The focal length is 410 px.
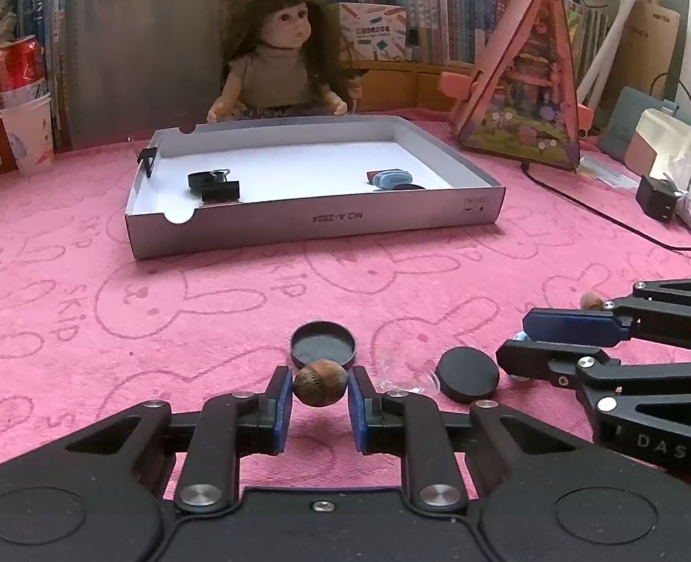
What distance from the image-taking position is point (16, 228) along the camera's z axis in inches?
11.46

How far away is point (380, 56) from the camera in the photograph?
585mm

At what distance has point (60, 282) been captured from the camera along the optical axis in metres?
0.23

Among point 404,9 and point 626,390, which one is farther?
point 404,9

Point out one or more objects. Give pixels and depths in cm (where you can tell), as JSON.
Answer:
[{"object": "shallow grey cardboard tray", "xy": [314, 220], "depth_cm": 28.8}, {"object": "red can", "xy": [19, 67], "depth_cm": 32.0}, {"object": "clear plastic dome", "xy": [404, 376]}, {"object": "open black lid", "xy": [322, 345], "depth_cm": 21.0}, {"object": "brown nut", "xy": [320, 383], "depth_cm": 15.1}, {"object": "pink tabletop", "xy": [52, 316], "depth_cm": 20.9}]

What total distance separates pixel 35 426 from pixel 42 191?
328mm

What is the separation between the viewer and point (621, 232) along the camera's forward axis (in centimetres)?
36.9

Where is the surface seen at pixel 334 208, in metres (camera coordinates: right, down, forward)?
(-0.008, -0.051, 0.287)

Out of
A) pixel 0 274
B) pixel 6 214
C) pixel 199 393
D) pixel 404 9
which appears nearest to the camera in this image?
pixel 199 393

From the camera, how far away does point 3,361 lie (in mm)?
173

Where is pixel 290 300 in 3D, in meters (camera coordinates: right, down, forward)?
(-0.033, 0.012, 0.241)

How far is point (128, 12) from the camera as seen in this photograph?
1.372 ft

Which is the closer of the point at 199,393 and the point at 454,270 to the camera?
the point at 199,393

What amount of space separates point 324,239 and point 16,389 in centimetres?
23.0

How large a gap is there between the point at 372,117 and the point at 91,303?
1.300 ft

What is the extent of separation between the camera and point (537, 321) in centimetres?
19.6

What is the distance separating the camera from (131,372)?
185 mm

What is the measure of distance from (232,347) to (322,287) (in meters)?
0.07
